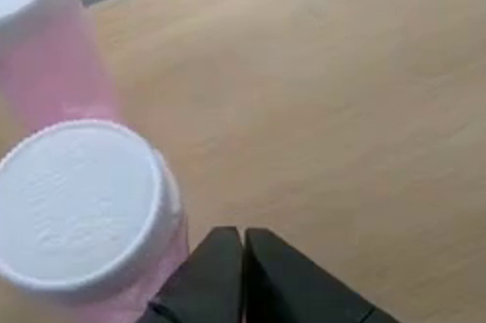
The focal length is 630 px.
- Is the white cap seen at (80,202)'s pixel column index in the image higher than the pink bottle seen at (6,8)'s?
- Yes.
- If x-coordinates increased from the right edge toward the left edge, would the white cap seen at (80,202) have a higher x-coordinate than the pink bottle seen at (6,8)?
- No.
